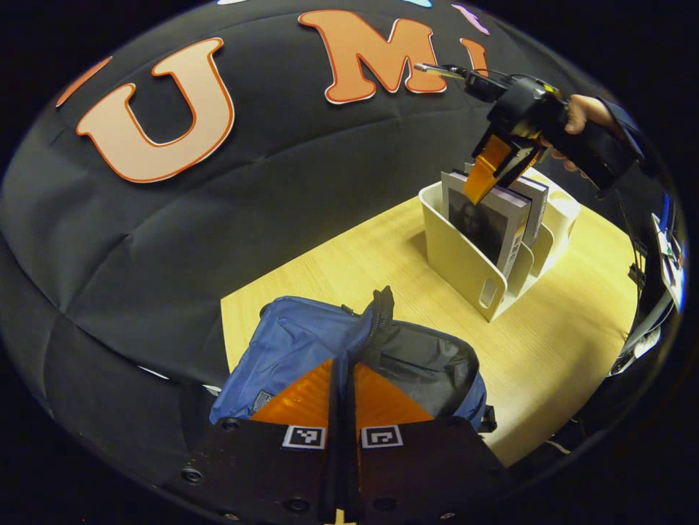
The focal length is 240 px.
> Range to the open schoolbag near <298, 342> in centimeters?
~35.4 cm
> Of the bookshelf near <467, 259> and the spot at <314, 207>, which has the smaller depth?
the bookshelf near <467, 259>
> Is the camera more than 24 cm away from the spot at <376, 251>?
yes
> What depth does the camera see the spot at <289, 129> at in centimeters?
~37.7 cm
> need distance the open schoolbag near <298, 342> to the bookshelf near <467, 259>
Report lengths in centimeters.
~32.6 cm
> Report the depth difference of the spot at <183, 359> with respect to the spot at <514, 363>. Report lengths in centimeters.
~19.0 cm
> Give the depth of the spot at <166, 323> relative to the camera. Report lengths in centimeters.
~47.2 cm
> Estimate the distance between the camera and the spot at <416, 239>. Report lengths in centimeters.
~58.9 cm
